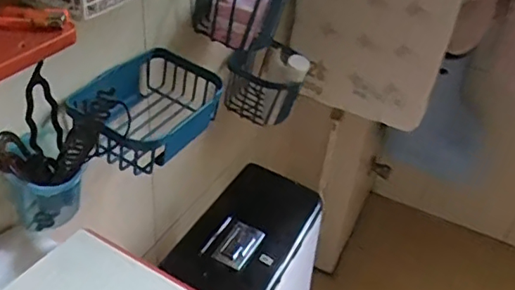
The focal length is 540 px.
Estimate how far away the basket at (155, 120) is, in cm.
66.2
